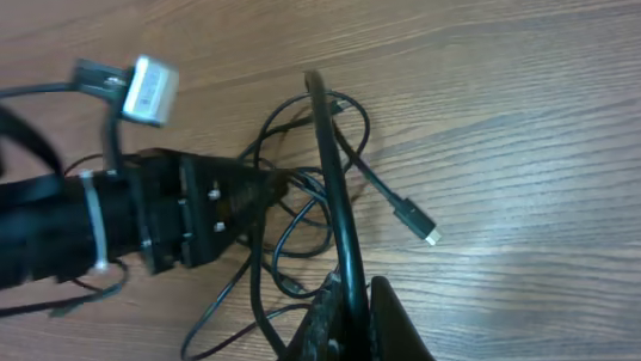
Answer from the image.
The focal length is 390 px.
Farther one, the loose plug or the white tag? the loose plug
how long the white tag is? roughly 1.6 inches
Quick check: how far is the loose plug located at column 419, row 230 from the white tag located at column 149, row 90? roughly 9.9 inches
